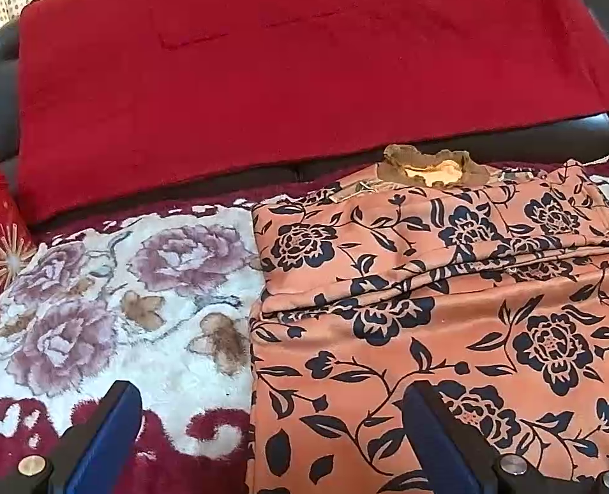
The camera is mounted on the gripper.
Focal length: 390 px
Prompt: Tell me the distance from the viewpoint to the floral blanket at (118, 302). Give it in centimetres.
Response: 36.7 cm.

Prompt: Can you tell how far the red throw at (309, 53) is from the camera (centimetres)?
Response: 57.5 cm.

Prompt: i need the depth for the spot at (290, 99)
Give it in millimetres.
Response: 578 mm.

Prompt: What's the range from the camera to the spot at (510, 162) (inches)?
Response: 21.7 in.

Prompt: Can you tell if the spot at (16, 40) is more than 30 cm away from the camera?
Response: Yes.

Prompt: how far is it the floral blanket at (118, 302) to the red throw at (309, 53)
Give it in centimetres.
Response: 46.7 cm.

